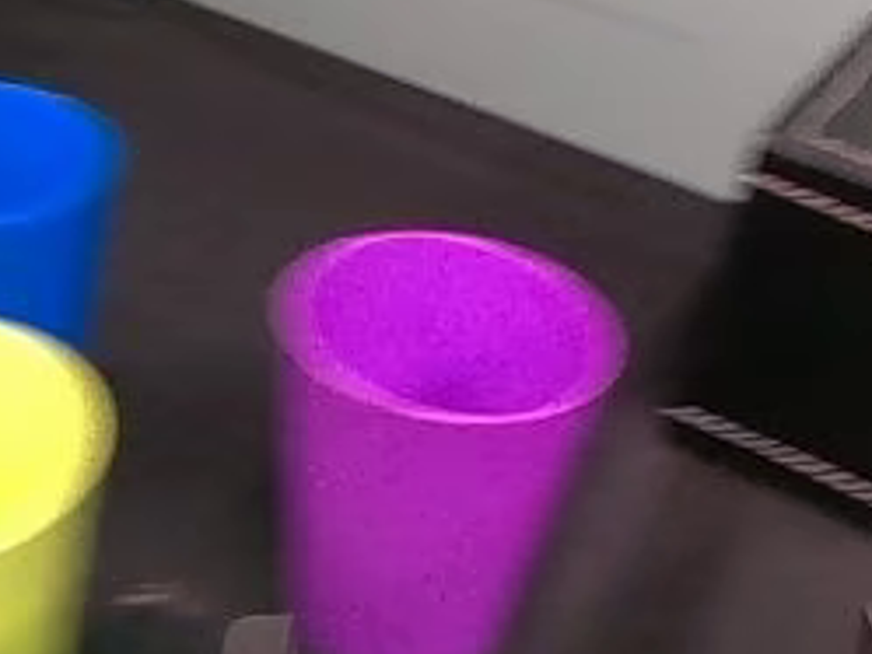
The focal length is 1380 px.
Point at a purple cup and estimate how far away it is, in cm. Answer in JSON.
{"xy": [450, 358], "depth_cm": 30.5}
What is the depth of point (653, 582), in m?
0.334
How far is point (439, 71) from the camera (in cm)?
85.3
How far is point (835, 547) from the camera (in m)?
0.356
